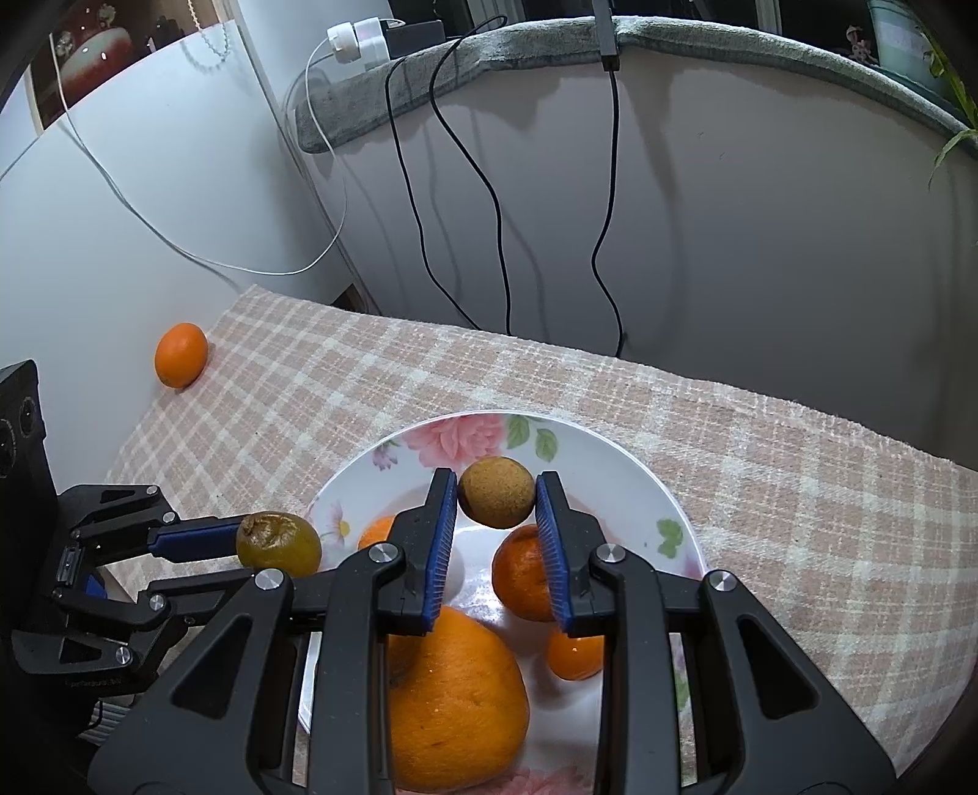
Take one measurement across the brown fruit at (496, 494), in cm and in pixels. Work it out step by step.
Actual size ≈ 2.3 cm
Edges: (496, 456), (496, 529)
Apparent size = 529 − 456 = 73 px
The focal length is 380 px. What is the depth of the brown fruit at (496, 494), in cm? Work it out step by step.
Distance from the camera = focal length × actual size / apparent size = 380 × 2.3 / 73 = 12.0 cm
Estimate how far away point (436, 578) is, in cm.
7.6
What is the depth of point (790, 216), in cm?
21.7
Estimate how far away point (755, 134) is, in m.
0.18
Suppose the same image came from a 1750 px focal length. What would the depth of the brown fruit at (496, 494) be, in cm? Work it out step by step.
Distance from the camera = focal length × actual size / apparent size = 1750 × 2.3 / 73 = 55.1 cm
